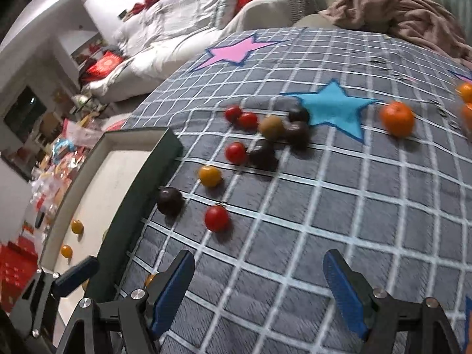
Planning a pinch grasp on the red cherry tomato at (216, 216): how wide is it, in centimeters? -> 2.1 cm
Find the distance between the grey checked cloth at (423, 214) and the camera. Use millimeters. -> 130 mm
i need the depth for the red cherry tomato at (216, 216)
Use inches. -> 6.4 in
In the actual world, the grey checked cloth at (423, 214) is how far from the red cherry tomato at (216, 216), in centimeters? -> 17.8 cm
